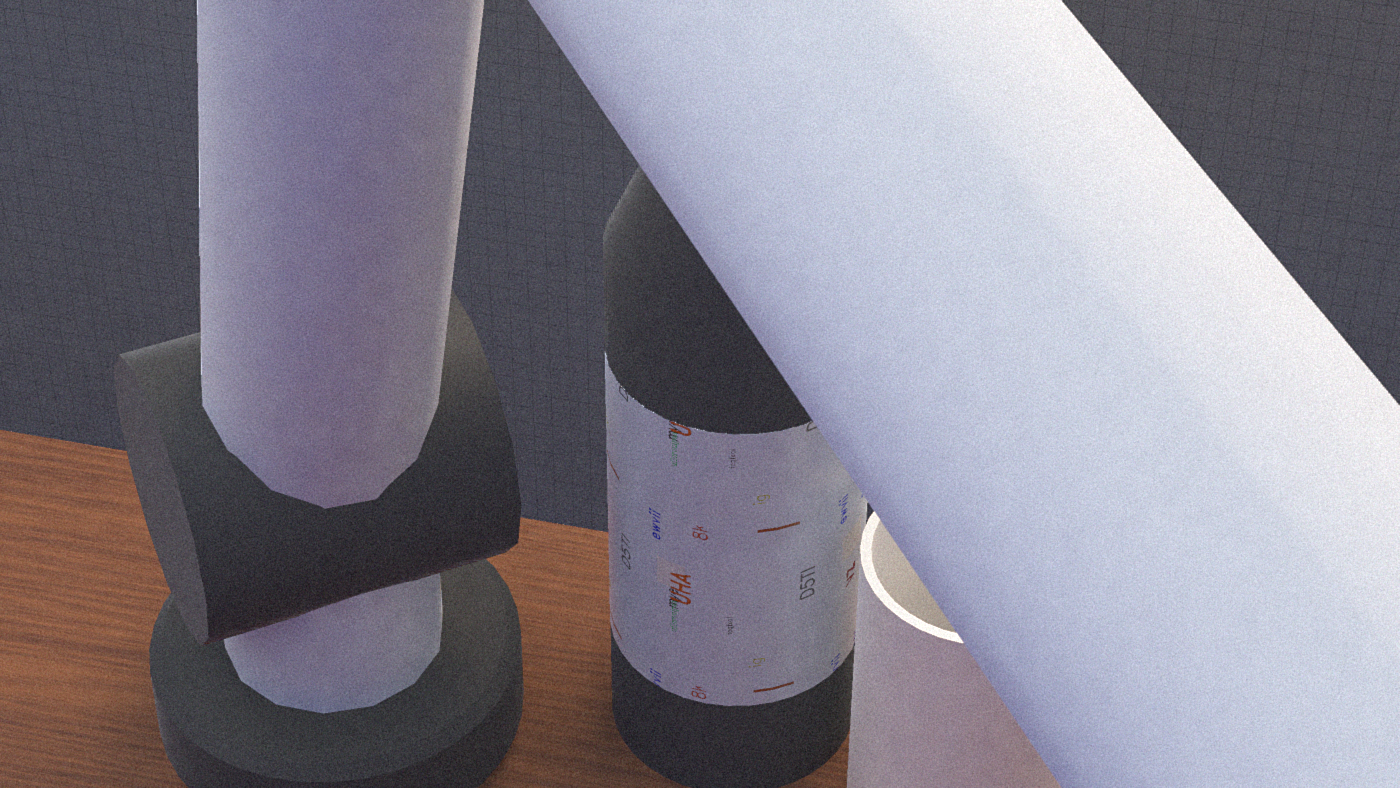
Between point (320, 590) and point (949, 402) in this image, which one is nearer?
point (949, 402)

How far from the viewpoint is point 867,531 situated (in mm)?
888

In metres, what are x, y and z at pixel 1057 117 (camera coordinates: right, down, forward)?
(0.049, -0.038, 0.432)

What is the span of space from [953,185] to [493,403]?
46.9cm

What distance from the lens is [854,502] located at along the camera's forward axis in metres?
0.905

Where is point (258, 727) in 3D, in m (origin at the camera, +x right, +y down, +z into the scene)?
(-0.130, 0.098, 0.934)

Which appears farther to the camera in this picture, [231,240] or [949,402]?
[231,240]

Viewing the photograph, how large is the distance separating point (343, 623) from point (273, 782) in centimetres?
5.4

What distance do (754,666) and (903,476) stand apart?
503 millimetres

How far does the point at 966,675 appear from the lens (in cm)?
86.5

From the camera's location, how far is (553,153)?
4.031ft

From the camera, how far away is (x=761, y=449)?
86.4 cm

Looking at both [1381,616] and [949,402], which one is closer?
[1381,616]

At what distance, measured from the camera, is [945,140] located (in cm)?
43.1

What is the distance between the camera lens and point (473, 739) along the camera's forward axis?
0.942 meters

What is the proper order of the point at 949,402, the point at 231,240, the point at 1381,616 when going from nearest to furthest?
the point at 1381,616
the point at 949,402
the point at 231,240

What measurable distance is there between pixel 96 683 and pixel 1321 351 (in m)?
0.648

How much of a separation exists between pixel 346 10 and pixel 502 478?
9.22 inches

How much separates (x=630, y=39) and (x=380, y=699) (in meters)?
0.497

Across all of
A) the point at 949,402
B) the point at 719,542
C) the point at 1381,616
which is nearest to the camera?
the point at 1381,616

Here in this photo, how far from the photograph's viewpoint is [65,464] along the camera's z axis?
3.497 ft

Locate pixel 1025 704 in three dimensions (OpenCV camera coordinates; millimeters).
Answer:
(42, 40, 413)

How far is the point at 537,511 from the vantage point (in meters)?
1.365
